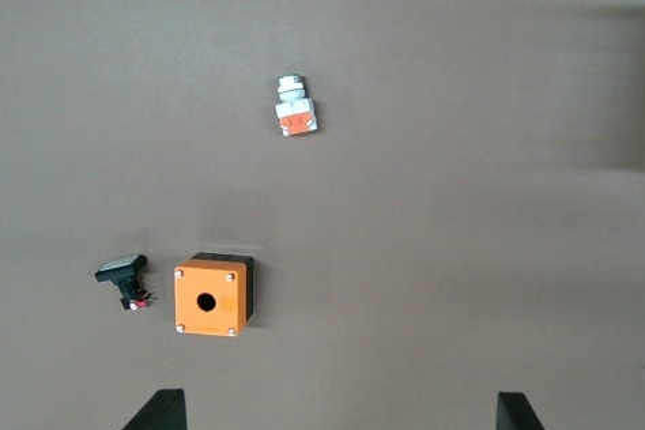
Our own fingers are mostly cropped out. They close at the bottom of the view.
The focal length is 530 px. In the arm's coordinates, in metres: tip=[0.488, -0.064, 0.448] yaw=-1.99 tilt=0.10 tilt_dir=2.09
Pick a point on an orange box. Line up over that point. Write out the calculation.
Orange box: pixel (211, 283)
Going straight down, the gripper lands at: (387, 211)
Error right in the picture: about -0.192 m
Error up in the picture: about -0.069 m
Picture right, in the arm's axes = (cos(yaw), sin(yaw)) = (cos(-1.99), sin(-1.99)) = (-0.407, -0.913)
Picture up, in the arm's axes = (-sin(yaw), cos(yaw)) = (0.913, -0.407)
Move = error right * picture right + error up * picture up = -0.192 * (-0.407, -0.913) + (-0.069) * (0.913, -0.407) = (0.015, 0.203) m
New position = tip + move = (0.488, -0.064) + (0.015, 0.203) = (0.503, 0.139) m
Distance to move = sqrt(0.015^2 + 0.203^2) = 0.204 m
Lined up to begin with (within 0.02 m)? 0.204 >= 0.02, so no
